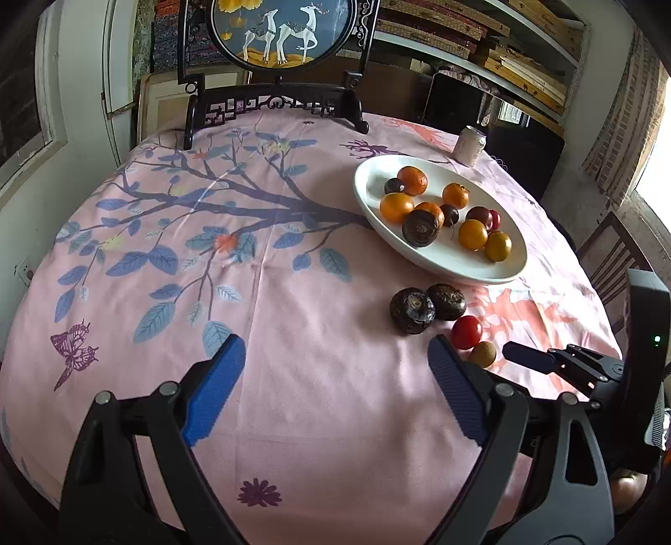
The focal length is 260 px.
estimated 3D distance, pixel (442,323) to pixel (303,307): 127 mm
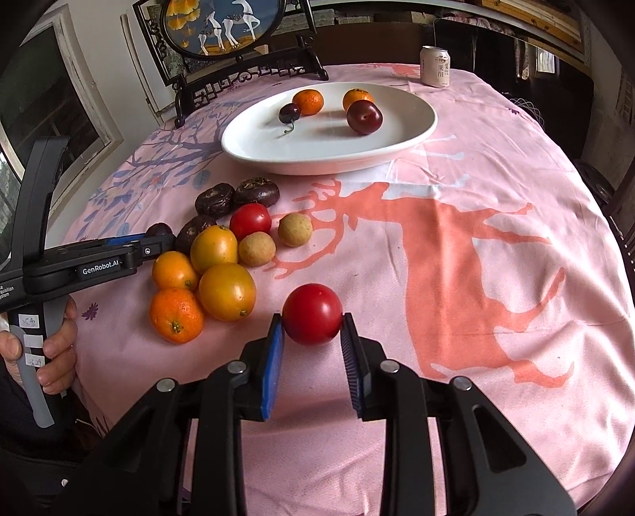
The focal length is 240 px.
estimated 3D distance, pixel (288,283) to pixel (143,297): 137 mm
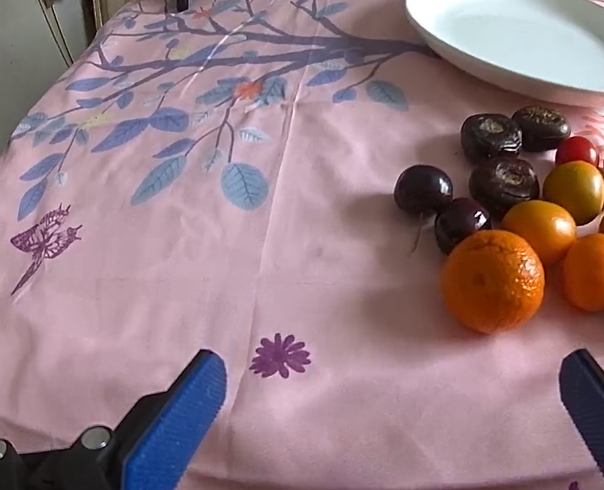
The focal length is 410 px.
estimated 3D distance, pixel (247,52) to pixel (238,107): 94 mm
